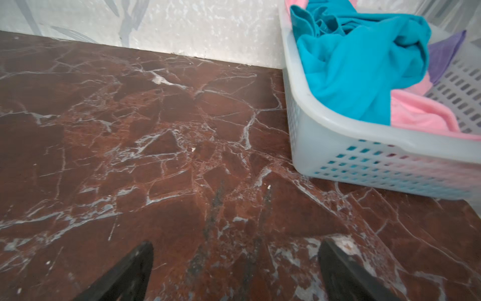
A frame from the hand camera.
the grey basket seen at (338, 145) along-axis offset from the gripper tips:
5.9 cm
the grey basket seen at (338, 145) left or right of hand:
right
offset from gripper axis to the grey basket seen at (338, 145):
right: 8.4 cm and up: 3.1 cm
